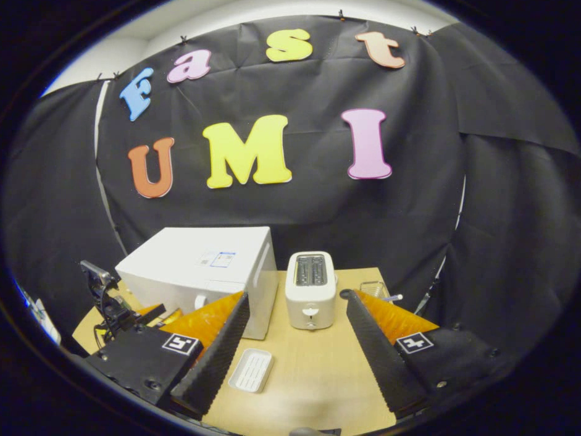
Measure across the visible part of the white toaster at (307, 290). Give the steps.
True size ≈ 12.6 cm
Edge pixels: (284, 290), (336, 290)
Size in pixels = 336 - 284 = 52 px
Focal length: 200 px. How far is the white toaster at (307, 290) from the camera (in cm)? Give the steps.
Depth = focal length × true size / size in pixels = 200 × 12.6 / 52 = 48.5 cm
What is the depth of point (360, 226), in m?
0.773
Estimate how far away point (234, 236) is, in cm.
58.1
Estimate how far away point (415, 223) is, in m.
0.731
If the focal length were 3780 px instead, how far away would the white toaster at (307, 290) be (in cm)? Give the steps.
Depth = focal length × true size / size in pixels = 3780 × 12.6 / 52 = 915.9 cm
